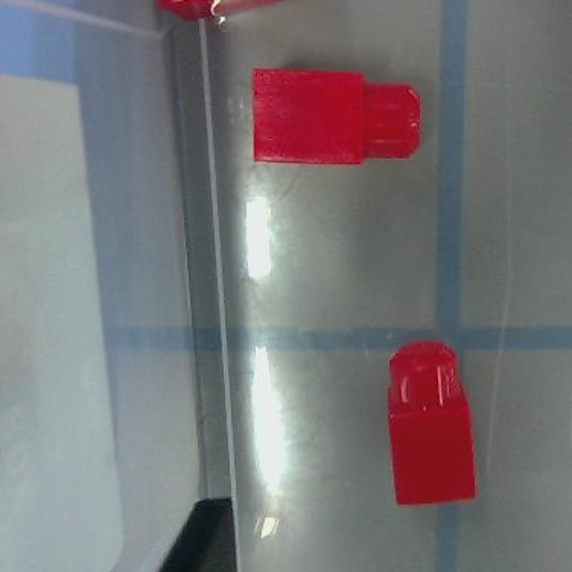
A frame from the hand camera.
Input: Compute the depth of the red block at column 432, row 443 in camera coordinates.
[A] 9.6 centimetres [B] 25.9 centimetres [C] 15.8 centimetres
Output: B
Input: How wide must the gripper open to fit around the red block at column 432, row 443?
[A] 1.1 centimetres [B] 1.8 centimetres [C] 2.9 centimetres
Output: C
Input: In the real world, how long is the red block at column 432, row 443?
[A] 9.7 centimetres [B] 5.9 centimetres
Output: B
